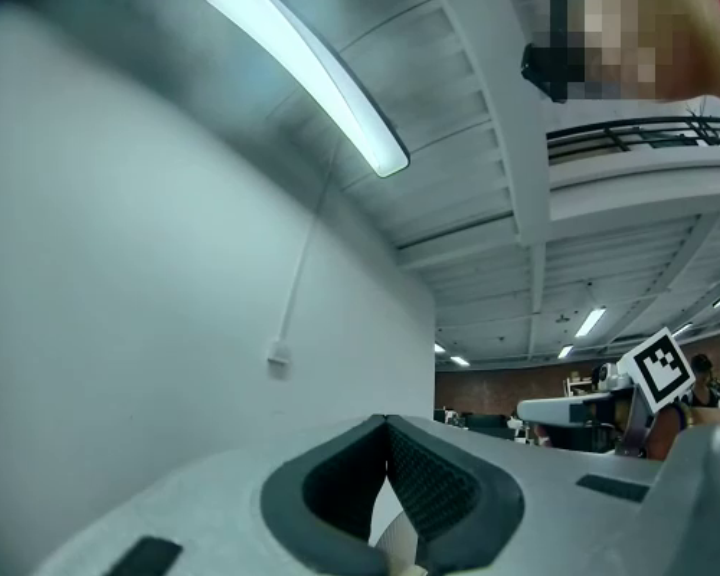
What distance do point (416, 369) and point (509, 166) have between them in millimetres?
1883

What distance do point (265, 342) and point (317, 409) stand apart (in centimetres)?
46.6

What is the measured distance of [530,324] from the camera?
10.776 ft

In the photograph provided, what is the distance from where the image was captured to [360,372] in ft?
4.57

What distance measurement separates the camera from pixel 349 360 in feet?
4.40

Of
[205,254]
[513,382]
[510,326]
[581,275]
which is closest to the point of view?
[205,254]

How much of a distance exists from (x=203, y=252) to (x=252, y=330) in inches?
15.40

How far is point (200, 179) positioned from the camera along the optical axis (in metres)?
0.84

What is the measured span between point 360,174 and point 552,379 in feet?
19.34

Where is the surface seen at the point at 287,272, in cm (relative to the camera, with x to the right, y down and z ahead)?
(-38.4, -8.3, 113.3)

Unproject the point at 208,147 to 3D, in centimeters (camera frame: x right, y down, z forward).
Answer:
(-75.2, -69.8, 88.0)

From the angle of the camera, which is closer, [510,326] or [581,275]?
[581,275]

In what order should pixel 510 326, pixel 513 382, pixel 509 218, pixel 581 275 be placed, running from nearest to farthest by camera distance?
pixel 509 218, pixel 581 275, pixel 510 326, pixel 513 382

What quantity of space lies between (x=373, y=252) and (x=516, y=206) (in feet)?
3.78

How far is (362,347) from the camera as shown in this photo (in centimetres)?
146.5

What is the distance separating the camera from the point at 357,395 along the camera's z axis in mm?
1324

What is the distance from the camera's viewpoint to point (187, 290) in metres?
0.74

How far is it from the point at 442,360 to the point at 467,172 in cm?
406.8

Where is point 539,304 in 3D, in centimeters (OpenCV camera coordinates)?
(238.6, 17.6, 233.6)

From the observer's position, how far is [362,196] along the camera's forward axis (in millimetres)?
1713

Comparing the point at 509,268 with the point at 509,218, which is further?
the point at 509,268

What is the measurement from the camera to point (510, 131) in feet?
2.76

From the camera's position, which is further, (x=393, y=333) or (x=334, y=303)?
(x=393, y=333)
